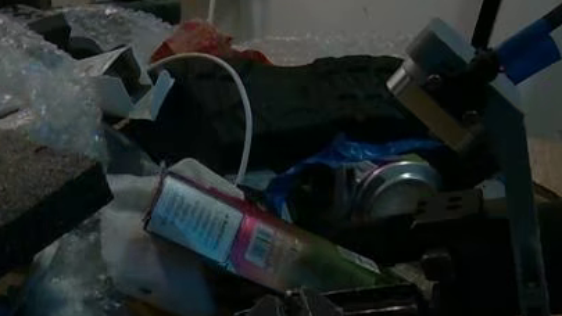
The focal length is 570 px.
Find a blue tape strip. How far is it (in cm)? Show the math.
Location: (528, 53)
Edges: (503, 66), (551, 39)
Size in pixels = √((551 - 503)² + (66 - 39)²) = 55 px
Real size ≈ 1.9 cm
Distance from the camera = focal length × real size / size in pixels = 570 × 1.9 / 55 = 19.7 cm
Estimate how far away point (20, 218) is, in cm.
20.4
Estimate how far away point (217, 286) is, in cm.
25.7
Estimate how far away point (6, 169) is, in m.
0.235
